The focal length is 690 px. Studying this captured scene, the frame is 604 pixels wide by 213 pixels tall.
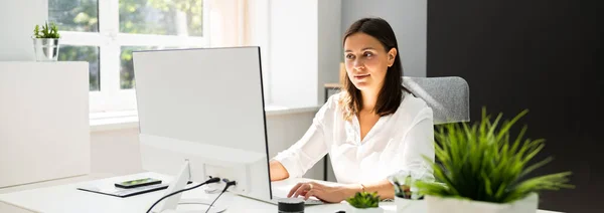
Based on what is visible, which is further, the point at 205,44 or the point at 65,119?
the point at 205,44

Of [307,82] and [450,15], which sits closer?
[450,15]

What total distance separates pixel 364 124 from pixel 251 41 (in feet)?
7.05

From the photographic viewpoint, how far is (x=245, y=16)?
447 centimetres

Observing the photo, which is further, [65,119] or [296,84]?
[296,84]

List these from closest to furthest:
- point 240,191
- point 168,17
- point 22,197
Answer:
point 240,191
point 22,197
point 168,17

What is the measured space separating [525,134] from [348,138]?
1393 mm

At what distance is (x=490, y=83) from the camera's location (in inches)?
142

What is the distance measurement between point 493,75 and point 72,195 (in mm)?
2294

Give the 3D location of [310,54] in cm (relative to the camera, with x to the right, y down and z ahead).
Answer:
(6, -34, 447)

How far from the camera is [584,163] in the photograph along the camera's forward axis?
334 centimetres

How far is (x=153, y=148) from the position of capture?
6.57 ft

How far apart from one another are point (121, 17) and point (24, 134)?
1333mm

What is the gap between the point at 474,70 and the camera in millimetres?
3631

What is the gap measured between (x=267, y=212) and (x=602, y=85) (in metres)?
2.11

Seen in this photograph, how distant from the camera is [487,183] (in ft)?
3.94

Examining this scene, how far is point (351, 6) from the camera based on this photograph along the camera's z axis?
4.55 metres

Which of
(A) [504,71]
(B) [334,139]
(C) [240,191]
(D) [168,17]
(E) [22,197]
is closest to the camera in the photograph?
(C) [240,191]

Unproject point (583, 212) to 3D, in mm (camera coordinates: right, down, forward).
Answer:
(1369, 517, 3357)

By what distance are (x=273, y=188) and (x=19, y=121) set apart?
121 centimetres

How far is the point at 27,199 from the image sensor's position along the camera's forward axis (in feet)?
6.75

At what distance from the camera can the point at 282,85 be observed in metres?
4.64

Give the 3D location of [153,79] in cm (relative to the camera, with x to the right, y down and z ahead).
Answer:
(-41, -7, 193)
